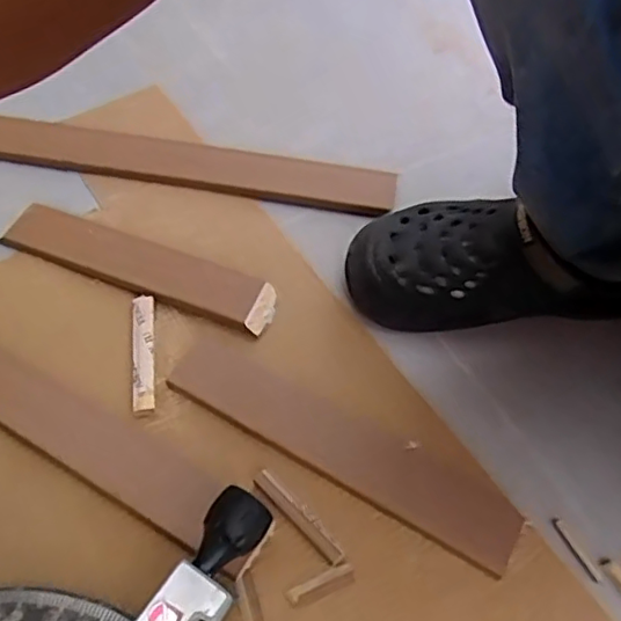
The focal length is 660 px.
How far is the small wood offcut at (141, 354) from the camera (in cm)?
56.5
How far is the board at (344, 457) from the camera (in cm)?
53.1
